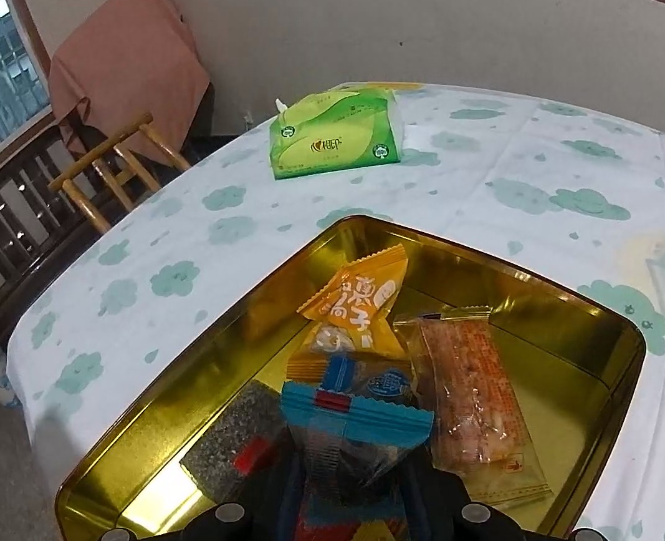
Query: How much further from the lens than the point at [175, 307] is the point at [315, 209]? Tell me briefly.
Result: Approximately 2.0 in.
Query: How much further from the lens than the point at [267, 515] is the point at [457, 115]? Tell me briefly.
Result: Approximately 14.9 in.
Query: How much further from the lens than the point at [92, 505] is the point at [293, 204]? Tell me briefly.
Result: Approximately 8.6 in.
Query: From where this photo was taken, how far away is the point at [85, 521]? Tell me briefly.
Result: 5.3 in, roughly.
